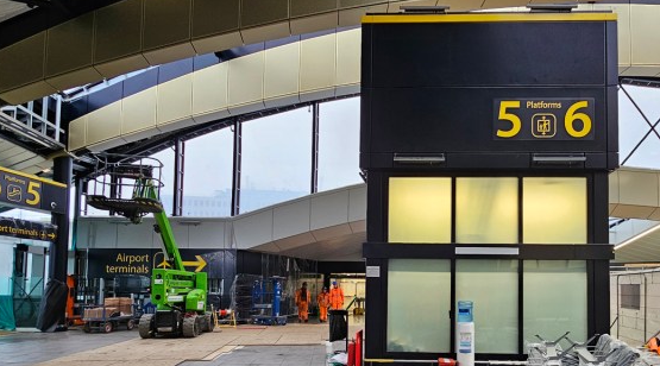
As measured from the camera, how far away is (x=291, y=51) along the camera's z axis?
27602 millimetres

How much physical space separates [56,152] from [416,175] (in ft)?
66.1

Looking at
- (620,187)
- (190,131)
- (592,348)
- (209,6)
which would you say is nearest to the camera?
(592,348)

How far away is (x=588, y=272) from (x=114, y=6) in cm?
1304

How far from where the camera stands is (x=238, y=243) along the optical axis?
113ft

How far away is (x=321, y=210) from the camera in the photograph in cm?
3302

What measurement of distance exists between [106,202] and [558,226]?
1399 cm

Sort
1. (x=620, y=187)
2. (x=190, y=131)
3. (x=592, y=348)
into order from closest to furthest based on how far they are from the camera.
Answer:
(x=592, y=348)
(x=620, y=187)
(x=190, y=131)

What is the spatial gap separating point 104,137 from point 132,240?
6610mm

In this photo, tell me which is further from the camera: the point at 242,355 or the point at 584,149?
the point at 242,355

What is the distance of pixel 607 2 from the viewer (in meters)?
25.2

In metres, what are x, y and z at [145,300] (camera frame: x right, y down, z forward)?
(-8.04, 5.14, 33.76)

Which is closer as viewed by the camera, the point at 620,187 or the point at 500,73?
the point at 500,73

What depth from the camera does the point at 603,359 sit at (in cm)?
1064

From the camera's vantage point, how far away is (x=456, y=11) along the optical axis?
17689mm

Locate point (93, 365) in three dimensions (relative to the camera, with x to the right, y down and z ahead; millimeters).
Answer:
(-4995, 3880, 16504)

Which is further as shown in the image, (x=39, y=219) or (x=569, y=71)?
(x=39, y=219)

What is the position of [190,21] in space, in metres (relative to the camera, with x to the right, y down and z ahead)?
(-3.33, -3.91, 18.08)

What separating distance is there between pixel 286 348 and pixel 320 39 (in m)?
12.2

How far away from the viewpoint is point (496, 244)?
1442cm

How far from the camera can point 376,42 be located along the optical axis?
1521cm

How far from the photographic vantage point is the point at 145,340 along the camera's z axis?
23.3 metres

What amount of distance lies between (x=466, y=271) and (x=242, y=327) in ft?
56.8
